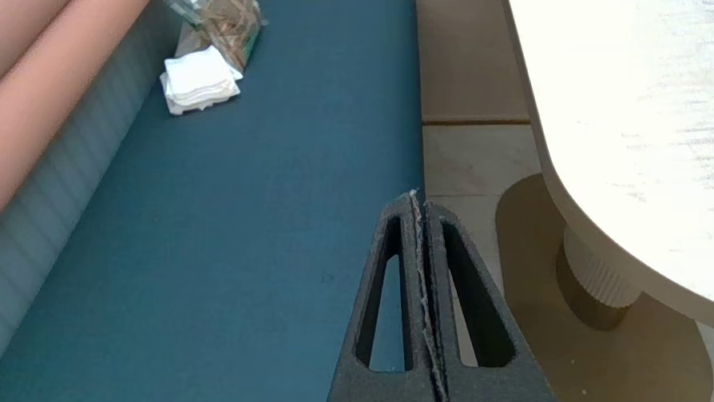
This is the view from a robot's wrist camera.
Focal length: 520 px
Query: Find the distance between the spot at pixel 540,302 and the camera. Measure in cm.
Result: Looks like 115.7 cm.
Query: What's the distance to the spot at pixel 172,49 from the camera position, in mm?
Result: I'd estimate 1193 mm.
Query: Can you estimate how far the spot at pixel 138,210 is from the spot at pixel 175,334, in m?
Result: Looks like 0.261 m.
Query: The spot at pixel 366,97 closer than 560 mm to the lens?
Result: No
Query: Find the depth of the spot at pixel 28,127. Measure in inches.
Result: It's about 26.8 in away.
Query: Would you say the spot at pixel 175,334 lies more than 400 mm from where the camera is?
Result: Yes
